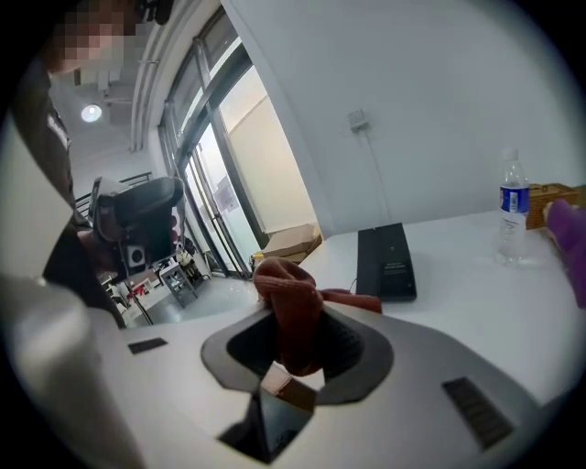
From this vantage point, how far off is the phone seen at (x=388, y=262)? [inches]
10.0 inches
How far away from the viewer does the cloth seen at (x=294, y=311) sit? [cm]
8.6 centimetres
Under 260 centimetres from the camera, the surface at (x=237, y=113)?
Yes
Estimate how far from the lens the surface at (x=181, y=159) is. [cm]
188.9 centimetres
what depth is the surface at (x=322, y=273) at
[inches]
17.1 inches
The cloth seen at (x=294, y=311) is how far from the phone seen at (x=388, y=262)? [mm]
258 millimetres
